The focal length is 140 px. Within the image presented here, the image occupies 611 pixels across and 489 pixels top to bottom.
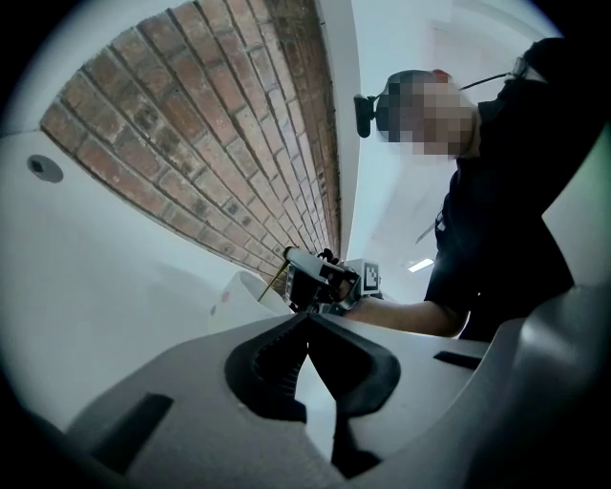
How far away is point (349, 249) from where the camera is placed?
1766mm

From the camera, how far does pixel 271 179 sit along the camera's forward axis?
471 millimetres

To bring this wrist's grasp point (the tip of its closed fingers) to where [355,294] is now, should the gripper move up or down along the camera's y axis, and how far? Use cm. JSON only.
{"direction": "down", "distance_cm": 3.3}

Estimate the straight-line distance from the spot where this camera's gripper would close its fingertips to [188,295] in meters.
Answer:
0.265

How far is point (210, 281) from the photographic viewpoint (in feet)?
1.033

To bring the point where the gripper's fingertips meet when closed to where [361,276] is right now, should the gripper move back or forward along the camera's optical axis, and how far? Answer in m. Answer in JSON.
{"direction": "forward", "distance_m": 0.124}

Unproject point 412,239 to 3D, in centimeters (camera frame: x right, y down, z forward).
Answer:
(260.9, -10.3, 302.8)

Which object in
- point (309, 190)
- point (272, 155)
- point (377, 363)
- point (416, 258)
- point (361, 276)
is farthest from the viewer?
point (416, 258)

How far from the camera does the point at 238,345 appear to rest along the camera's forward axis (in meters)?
0.061

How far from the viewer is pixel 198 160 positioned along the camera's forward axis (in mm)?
262

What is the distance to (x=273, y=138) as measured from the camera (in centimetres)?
37.9

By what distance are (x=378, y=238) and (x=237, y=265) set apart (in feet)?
14.070

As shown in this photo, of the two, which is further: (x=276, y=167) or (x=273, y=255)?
(x=273, y=255)

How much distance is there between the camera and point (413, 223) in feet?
8.706

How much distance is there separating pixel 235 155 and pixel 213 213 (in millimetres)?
174

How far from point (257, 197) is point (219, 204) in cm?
13.6

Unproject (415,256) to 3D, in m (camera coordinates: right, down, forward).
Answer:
(2.975, 0.351, 3.327)

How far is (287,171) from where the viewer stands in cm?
50.7

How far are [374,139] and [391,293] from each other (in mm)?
5629

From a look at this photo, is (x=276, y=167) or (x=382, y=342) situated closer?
(x=382, y=342)

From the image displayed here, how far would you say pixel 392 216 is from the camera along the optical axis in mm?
2968

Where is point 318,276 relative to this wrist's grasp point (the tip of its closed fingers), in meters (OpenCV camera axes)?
(0.013, 0.000, 0.119)

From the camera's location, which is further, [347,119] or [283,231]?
[283,231]

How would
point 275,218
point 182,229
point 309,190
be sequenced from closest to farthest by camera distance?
point 182,229, point 275,218, point 309,190

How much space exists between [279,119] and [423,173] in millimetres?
2425

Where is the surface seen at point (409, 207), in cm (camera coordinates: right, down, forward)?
(205.2, -71.0, 245.4)

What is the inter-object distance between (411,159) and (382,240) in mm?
2683
